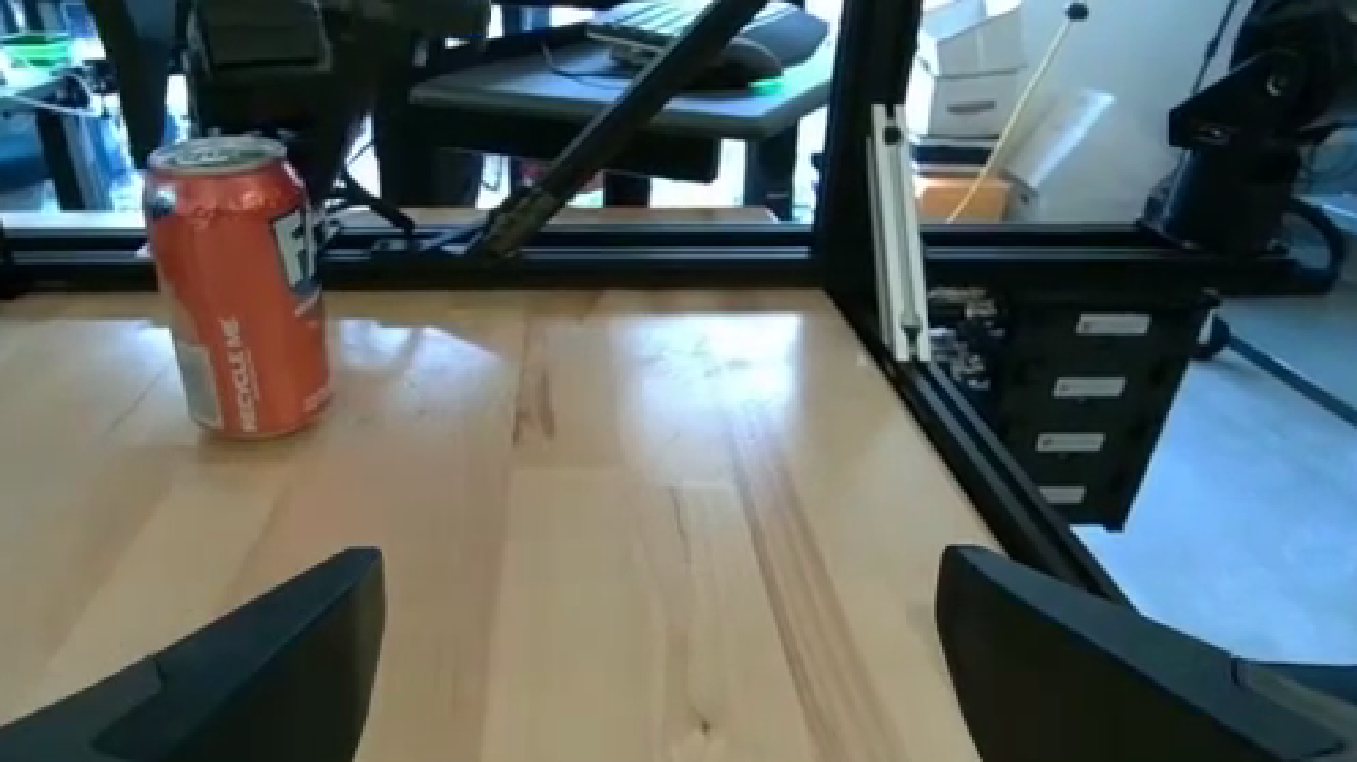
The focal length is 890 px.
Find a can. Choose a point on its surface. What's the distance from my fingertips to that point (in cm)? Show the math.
Where the fingertips would meet: pixel (646, 584), depth ≈ 11.0 cm
Can: pixel (238, 285), depth ≈ 35.6 cm
Forward = object depth − fingertip depth = 35.6 − 11.0 = 24.6 cm
Right of the fingertips ≈ -14.2 cm
Down from the fingertips ≈ -7.7 cm
Straight-line distance = √(forward² + right² + down²) = √(24.6² + (-14.2)² + (-7.7)²) = 29.4 cm
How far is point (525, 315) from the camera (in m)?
0.525
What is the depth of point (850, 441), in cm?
40.2
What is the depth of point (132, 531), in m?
0.343
